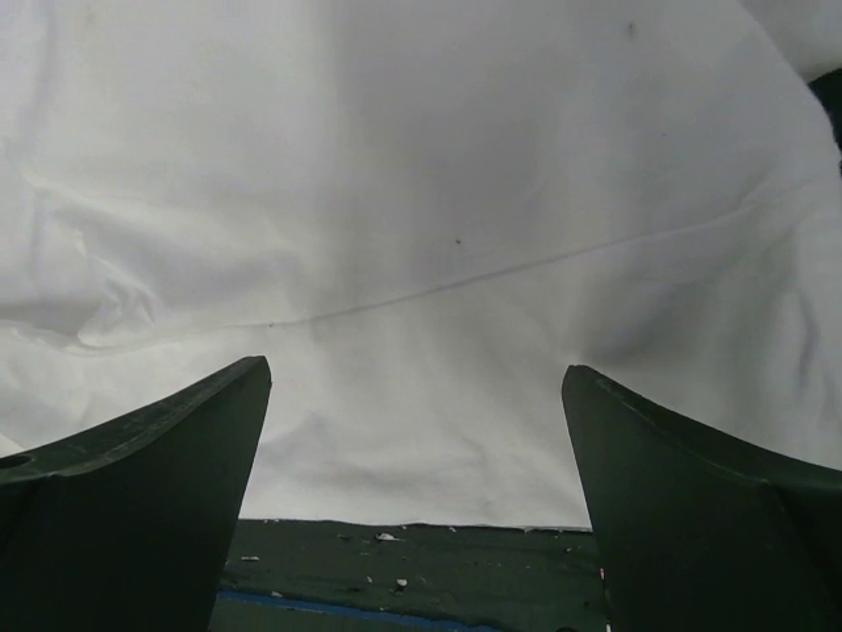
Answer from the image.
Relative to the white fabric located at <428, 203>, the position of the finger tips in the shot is lower.
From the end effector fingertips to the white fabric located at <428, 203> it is 5 cm.
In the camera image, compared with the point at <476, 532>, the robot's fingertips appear higher.
